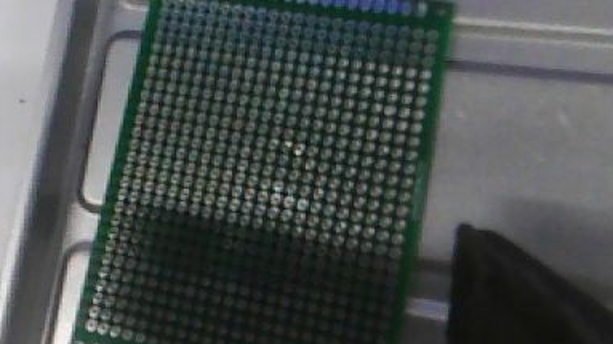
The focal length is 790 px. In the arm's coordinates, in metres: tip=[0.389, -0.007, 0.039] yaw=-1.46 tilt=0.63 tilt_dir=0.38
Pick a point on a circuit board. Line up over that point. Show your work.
Circuit board: at (271, 200)
Going straight down, the gripper lands at: (255, 296)
Offset right in the picture ≈ 0.004 m
Offset up in the picture ≈ 0.018 m
Picture right, in the arm's axes = (cos(yaw), sin(yaw)) = (cos(-1.46), sin(-1.46)) = (0.111, -0.994)
Picture up, in the arm's axes = (-sin(yaw), cos(yaw)) = (0.994, 0.111)
Move = offset right × picture right + offset up × picture up = 0.004 × (0.111, -0.994) + 0.018 × (0.994, 0.111) = (0.018, -0.002) m
New position = tip + move = (0.389, -0.007) + (0.018, -0.002) = (0.407, -0.009) m
Distance to move = √(0.018² + (-0.002)²) = 0.018 m
Lined up before moving (within 0.02 m)? 0.018 < 0.02, so yes
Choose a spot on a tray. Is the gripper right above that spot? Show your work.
Tray: at (55, 200)
Going straight down, the gripper lands at: (255, 296)
Offset right in the picture ≈ -0.040 m
Offset up in the picture ≈ 0.020 m
Picture right, in the arm's axes = (cos(yaw), sin(yaw)) = (cos(-1.46), sin(-1.46)) = (0.111, -0.994)
Picture up, in the arm's axes = (-sin(yaw), cos(yaw)) = (0.994, 0.111)
Move = offset right × picture right + offset up × picture up = -0.040 × (0.111, -0.994) + 0.020 × (0.994, 0.111) = (0.015, 0.042) m
New position = tip + move = (0.389, -0.007) + (0.015, 0.042) = (0.404, 0.035) m
Distance to move = √(0.015² + 0.042²) = 0.045 m
Lined up (within 0.02 m)? 0.045 ≥ 0.02, so no
